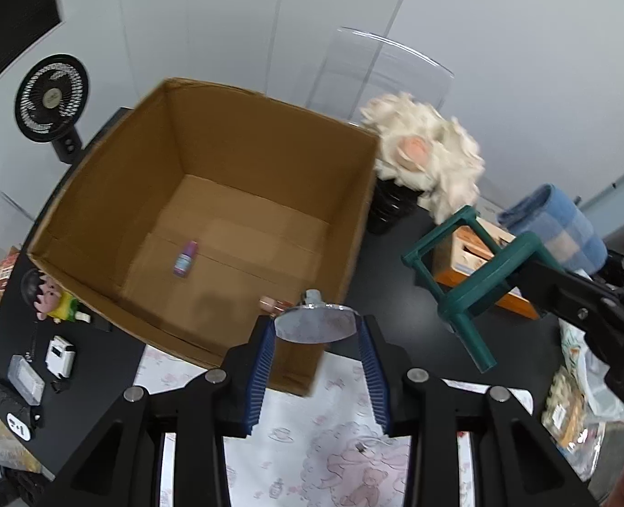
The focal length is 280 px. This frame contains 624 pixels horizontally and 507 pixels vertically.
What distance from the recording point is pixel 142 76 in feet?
3.482

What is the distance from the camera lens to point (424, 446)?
0.050m

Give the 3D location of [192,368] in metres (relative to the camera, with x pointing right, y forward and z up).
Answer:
(-0.167, 0.344, -0.162)

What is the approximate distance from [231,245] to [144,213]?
146mm

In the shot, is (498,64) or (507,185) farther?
(507,185)

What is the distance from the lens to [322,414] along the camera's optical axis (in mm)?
354

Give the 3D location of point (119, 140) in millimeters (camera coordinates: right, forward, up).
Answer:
(-220, 245, 129)

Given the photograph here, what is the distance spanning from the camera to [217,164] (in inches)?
15.76

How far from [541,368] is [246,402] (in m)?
0.704

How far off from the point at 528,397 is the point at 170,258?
74.8 cm

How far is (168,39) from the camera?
0.866 m

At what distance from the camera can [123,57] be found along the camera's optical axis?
933 millimetres

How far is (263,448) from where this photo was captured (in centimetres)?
31.8

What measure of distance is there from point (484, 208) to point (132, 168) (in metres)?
1.447

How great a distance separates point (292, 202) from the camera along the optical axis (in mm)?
438

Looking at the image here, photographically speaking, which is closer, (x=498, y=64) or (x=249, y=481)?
(x=249, y=481)

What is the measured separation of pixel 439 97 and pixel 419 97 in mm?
93

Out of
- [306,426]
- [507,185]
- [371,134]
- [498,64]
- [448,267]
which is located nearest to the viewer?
[371,134]

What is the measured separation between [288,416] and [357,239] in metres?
0.277

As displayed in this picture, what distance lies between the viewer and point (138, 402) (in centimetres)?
6.1

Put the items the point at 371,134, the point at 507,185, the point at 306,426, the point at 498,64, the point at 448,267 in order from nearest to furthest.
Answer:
1. the point at 371,134
2. the point at 306,426
3. the point at 448,267
4. the point at 498,64
5. the point at 507,185

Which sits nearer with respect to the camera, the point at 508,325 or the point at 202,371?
the point at 202,371

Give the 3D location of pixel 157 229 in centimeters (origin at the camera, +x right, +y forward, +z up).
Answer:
(-24.4, 39.6, 3.8)
